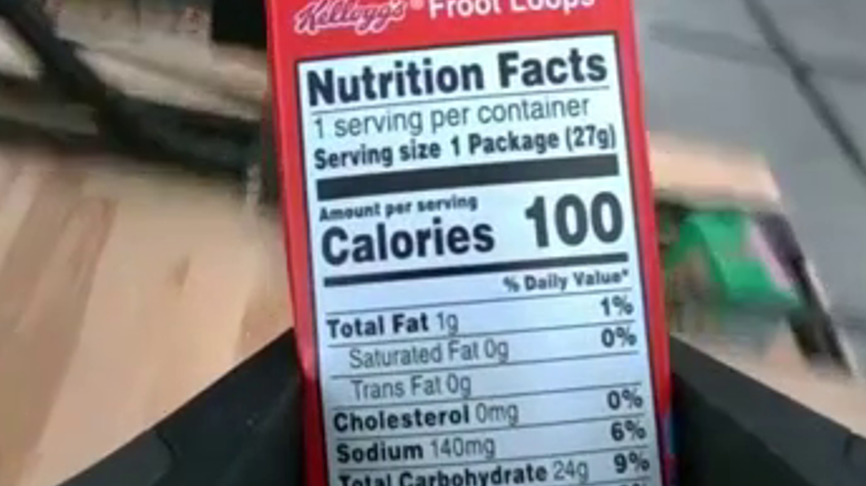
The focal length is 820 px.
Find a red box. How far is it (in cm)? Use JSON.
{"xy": [469, 210], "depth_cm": 8.8}
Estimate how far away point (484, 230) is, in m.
0.09
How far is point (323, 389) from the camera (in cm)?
8.9
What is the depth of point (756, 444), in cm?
7.5
